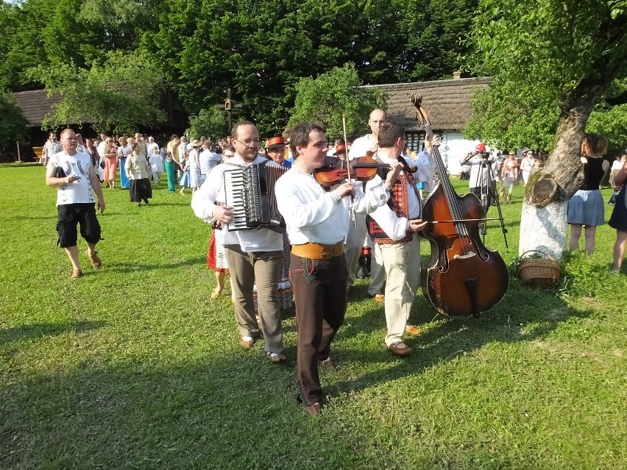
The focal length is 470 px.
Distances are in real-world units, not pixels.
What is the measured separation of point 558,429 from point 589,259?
142 inches

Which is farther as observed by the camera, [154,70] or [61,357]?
[154,70]

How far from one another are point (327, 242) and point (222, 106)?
2849 cm

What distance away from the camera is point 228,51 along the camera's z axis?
30.6 m

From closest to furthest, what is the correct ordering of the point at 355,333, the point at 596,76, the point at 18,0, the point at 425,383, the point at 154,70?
the point at 425,383 → the point at 355,333 → the point at 596,76 → the point at 154,70 → the point at 18,0

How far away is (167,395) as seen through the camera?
3.61m

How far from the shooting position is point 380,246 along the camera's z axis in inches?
164

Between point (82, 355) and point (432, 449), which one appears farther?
point (82, 355)

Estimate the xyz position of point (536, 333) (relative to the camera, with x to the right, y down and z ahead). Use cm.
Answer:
(220, 97, 463)

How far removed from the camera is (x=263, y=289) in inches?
162

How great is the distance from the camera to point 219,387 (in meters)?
3.71

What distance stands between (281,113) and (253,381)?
28216mm

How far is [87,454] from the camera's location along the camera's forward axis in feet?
9.73

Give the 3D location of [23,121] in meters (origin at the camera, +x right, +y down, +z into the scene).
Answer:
(-17.92, -7.01, 29.11)

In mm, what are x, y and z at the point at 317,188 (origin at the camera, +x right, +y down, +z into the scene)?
(29, -328, 3324)

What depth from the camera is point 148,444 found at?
3.04 m

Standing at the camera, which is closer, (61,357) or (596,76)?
(61,357)

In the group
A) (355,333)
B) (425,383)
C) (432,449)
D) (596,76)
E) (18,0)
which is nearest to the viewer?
(432,449)

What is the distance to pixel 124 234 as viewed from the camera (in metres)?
9.07

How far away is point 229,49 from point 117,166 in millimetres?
16706

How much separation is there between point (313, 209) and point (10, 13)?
159 ft

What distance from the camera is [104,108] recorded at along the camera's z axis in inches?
942

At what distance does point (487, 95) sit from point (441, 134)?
6258 millimetres
